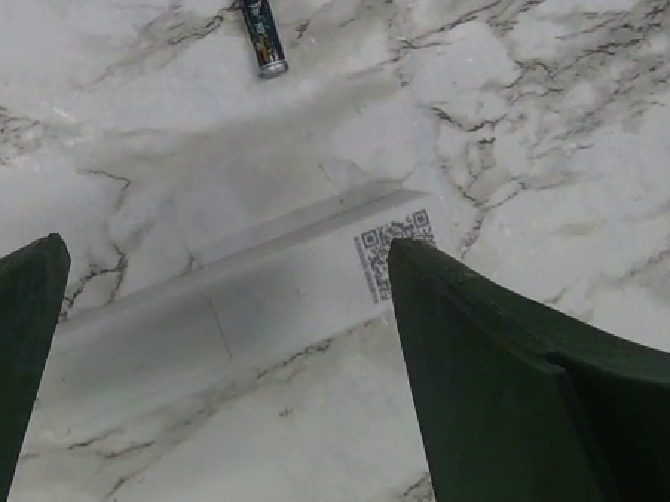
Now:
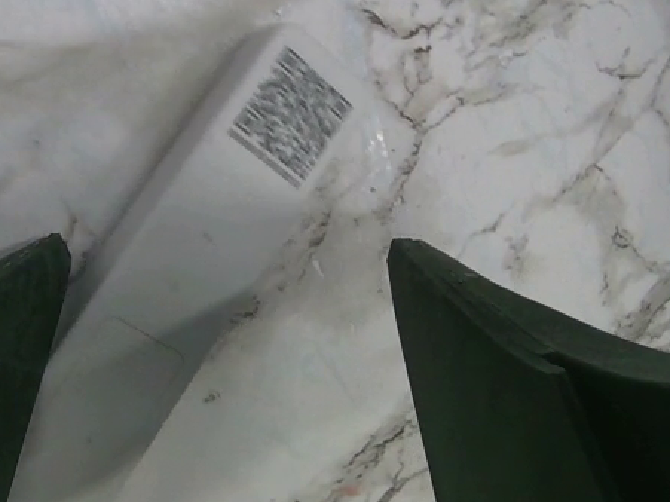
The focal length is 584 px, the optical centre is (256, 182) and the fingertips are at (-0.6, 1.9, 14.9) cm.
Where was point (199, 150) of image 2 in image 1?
[287, 213]
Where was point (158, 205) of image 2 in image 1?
[252, 252]
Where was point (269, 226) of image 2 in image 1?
[338, 277]
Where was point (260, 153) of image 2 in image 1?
[335, 216]
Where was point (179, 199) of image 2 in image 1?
[268, 249]
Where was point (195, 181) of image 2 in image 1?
[282, 237]
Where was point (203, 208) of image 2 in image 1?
[287, 257]
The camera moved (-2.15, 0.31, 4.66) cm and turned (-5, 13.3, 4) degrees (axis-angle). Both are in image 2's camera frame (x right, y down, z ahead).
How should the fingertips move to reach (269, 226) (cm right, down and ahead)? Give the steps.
Same point in image 1: (338, 277)
Lens distortion: small
Corrected for the turn = (338, 277) rotated by (5, -13.3, -4) degrees = (206, 224)
Parallax in x = 206 − 269 = -63 px
Pixels from centre = 206 − 256 = -50 px
Depth = (focal length × move right − pixels from centre × move ahead) / parallax = (584 × (-2.15) − (-50) × 4.66) / (-63) = (-1255.6 − (-233)) / (-63) = -1022.6 / (-63) = 16.2 cm
Right of the camera = (x − centre x) × depth / focal length = (269 − 256) × 16.2 / 584 = 0.4 cm
Down from the camera = (y − centre y) × depth / focal length = (226 − 182) × 16.2 / 584 = 1.2 cm
Offset = (right, down, depth) − fingertips = (0.4, 1.2, 16.2) − (-0.6, 1.9, 14.9) = (1.0, -0.7, 1.3) cm
Is that point where the fingertips would close? maybe
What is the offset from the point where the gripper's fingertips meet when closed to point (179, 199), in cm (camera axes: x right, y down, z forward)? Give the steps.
Same point in image 1: (268, 249)
Lens distortion: small
Corrected for the turn = (268, 249) rotated by (5, -13.3, -4) degrees = (134, 202)
Parallax in x = 134 − 179 = -45 px
Pixels from centre = 134 − 256 = -122 px
Depth = (focal length × move right − pixels from centre × move ahead) / parallax = (584 × (-2.15) − (-122) × 4.66) / (-45) = (-1255.6 − (-568.52)) / (-45) = -687.08 / (-45) = 15.3 cm
Right of the camera = (x − centre x) × depth / focal length = (179 − 256) × 15.3 / 584 = -2.0 cm
Down from the camera = (y − centre y) × depth / focal length = (199 − 182) × 15.3 / 584 = 0.4 cm
Offset = (right, down, depth) − fingertips = (-2.0, 0.4, 15.3) − (-0.6, 1.9, 14.9) = (-1.4, -1.5, 0.4) cm
Is that point where the fingertips would close? maybe
